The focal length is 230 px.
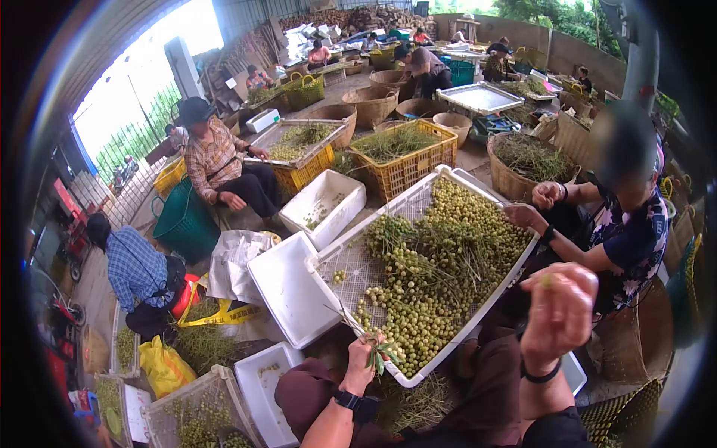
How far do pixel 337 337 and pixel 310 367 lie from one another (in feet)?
1.42

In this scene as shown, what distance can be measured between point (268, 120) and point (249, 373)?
318.7 centimetres

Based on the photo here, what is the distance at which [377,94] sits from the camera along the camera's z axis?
2270 mm

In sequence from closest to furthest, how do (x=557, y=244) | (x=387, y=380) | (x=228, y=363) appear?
(x=557, y=244) < (x=387, y=380) < (x=228, y=363)

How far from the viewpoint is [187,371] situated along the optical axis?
742 mm

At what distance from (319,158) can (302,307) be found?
103.7cm

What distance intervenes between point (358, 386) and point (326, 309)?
2.344 feet

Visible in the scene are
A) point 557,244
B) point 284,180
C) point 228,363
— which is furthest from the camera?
point 284,180

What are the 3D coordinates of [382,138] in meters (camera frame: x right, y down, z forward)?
(0.056, -0.594, 1.311)

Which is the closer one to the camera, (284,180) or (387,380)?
(387,380)

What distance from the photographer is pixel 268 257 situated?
99.9 centimetres

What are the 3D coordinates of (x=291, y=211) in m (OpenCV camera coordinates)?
(-0.490, -0.149, 1.311)

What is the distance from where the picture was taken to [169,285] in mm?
874

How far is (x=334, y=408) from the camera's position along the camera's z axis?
372 millimetres

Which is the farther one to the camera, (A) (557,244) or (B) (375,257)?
(B) (375,257)

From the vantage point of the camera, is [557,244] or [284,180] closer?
[557,244]

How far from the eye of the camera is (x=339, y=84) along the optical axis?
3.67m

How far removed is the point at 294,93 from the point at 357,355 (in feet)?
11.47

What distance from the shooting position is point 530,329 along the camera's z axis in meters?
0.18

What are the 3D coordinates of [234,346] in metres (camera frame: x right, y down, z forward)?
(-0.707, 0.560, 0.906)

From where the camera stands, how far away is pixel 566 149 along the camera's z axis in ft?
3.28

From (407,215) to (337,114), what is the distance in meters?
1.58

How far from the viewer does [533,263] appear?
2.240ft
